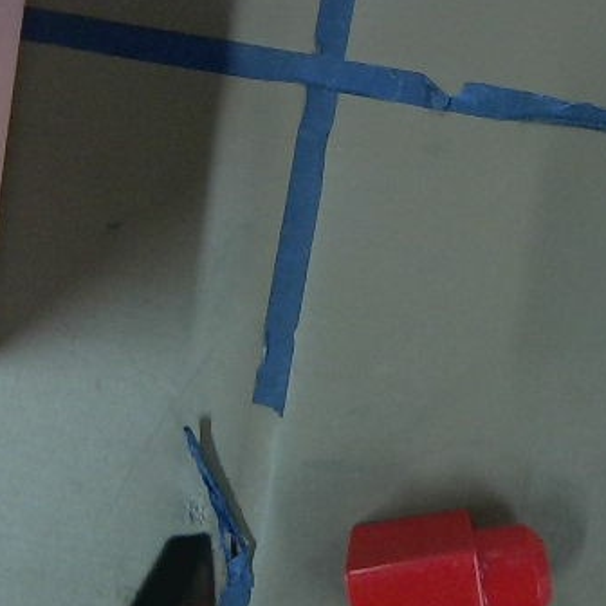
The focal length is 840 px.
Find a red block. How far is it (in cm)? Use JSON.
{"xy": [431, 581], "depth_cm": 23.1}
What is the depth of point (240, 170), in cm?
25.3
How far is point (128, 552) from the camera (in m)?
0.263
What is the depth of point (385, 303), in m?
0.256
